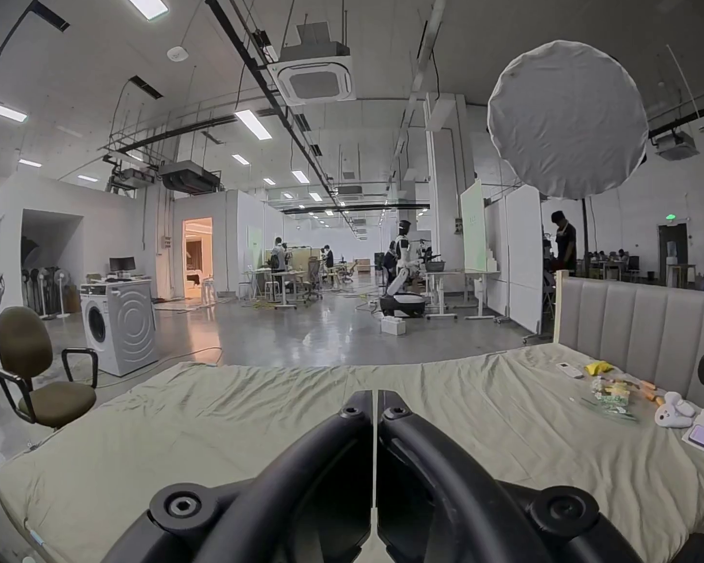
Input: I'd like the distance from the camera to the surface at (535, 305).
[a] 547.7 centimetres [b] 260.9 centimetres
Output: b
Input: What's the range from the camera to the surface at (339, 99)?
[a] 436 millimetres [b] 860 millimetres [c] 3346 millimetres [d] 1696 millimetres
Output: c
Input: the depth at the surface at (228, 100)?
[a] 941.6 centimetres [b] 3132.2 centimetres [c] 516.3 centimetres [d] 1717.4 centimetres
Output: c
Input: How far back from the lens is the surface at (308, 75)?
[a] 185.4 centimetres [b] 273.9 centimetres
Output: b
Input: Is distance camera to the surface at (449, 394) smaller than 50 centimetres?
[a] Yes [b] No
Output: b
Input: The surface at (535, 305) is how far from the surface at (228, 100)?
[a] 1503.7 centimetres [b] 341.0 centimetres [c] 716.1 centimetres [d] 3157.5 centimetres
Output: c
